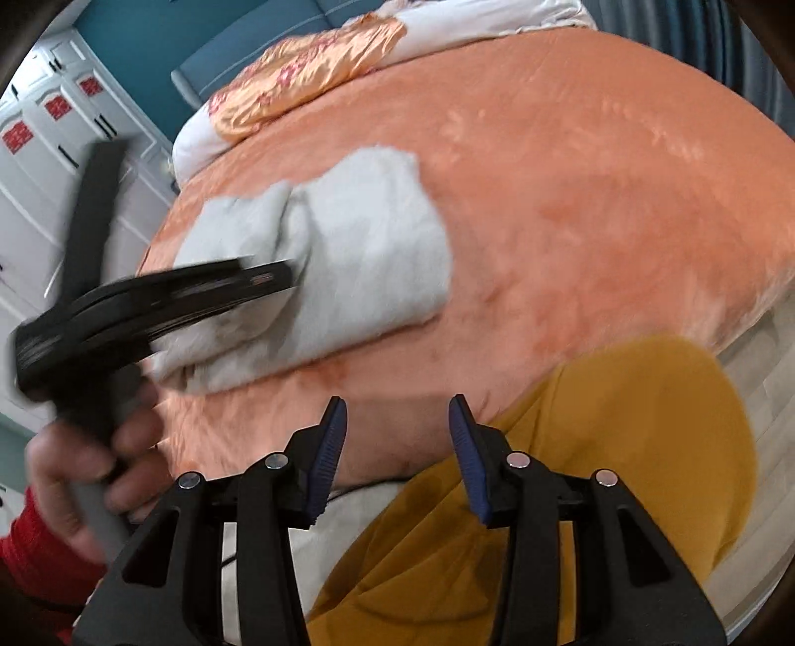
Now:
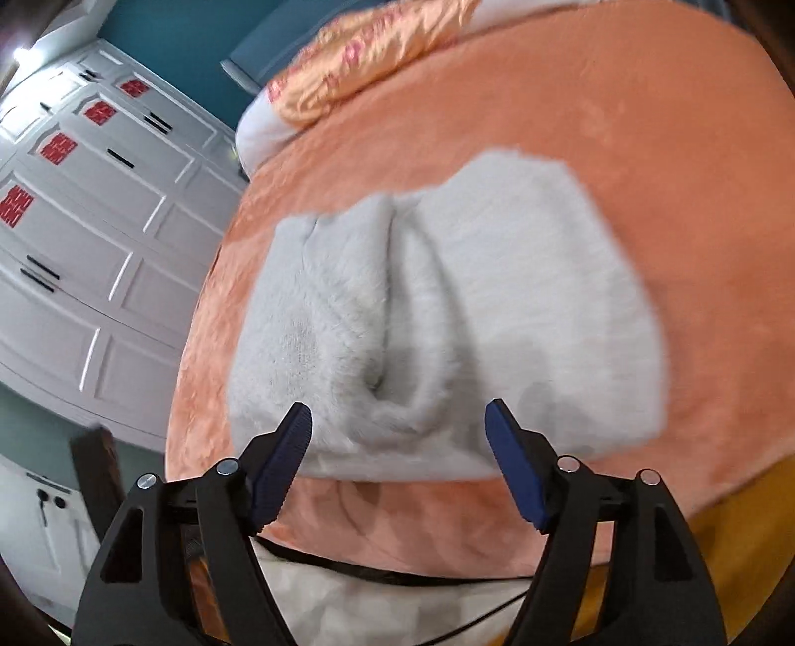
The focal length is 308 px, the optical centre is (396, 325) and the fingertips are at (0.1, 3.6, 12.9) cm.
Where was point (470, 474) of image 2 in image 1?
[311, 354]
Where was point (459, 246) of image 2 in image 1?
[326, 209]
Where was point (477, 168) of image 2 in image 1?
[351, 160]
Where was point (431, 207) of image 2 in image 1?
[314, 188]
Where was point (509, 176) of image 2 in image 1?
[367, 162]
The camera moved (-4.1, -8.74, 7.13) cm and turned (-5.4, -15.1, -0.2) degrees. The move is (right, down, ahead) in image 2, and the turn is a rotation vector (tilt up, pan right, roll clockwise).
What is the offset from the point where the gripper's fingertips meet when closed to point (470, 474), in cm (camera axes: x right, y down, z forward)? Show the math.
Match in image 1: (311, 354)
Lens distortion: too large to triangulate
Depth ~ 14.7 cm
Right of the camera ~ 4.0 cm
Down from the camera ~ 8.0 cm
From the fingertips = (right, down, depth) - fingertips = (4.0, 8.0, 14.7) - (0.1, 3.6, 12.9) = (3.9, 4.4, 1.8) cm
Would closing now pinch that exact spot? no
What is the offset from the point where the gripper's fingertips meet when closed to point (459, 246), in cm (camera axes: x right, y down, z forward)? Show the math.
Match in image 1: (326, 209)
Lens distortion: too large to triangulate
Depth ~ 20.9 cm
Right of the camera ~ 4.4 cm
Down from the camera ~ -5.6 cm
From the fingertips = (right, down, depth) - fingertips = (4.4, -5.6, 20.9) - (0.1, 3.6, 12.9) = (4.3, -9.2, 8.0) cm
Would closing now pinch that exact spot? no
